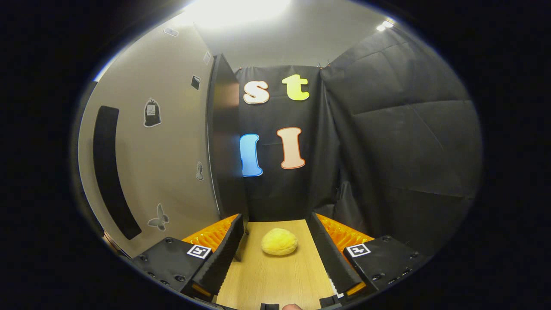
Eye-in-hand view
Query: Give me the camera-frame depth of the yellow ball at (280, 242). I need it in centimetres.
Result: It's about 46.5 cm away.
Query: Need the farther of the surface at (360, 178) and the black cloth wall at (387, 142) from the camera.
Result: I think the surface at (360, 178).
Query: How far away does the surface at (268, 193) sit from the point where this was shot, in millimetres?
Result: Estimated at 923 mm.
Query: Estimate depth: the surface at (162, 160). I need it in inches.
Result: It's about 7.1 in away.
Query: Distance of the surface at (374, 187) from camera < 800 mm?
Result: Yes
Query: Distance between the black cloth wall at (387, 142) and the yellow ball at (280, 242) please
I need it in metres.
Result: Just about 0.671 m.
